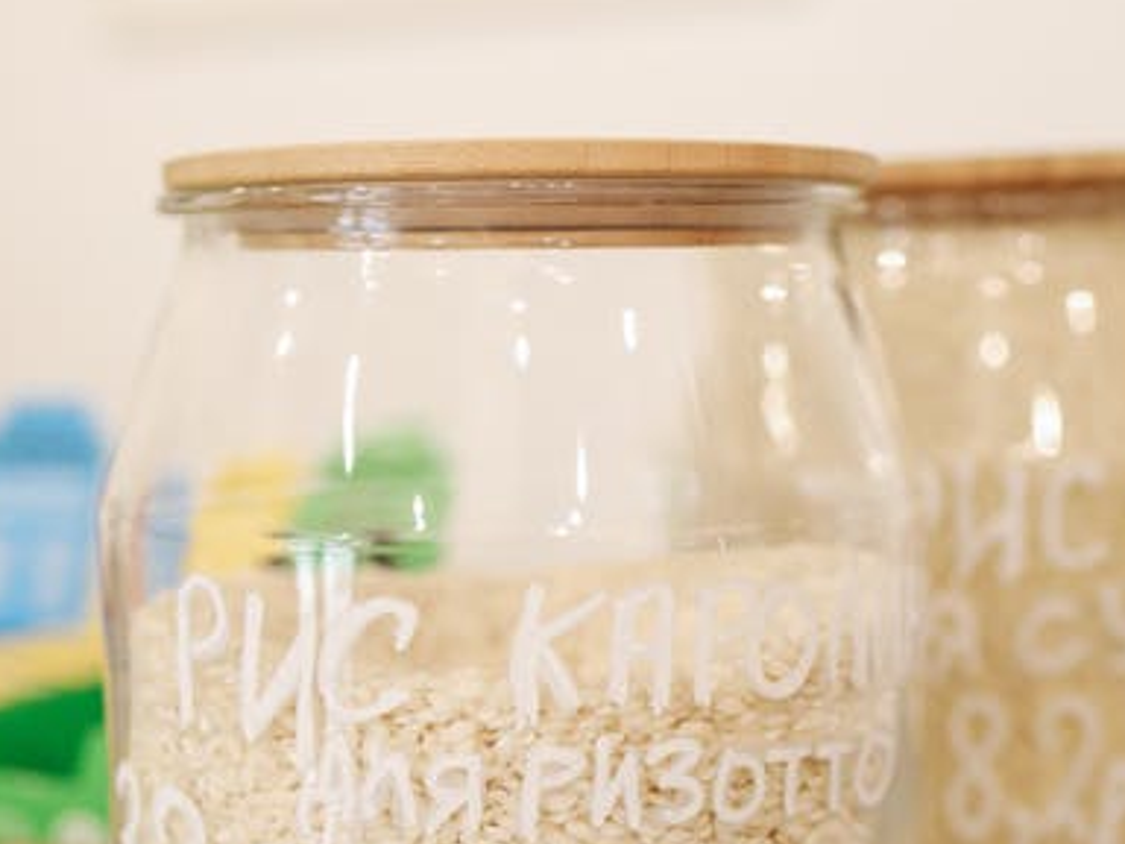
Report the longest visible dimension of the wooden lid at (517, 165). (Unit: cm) 14.1
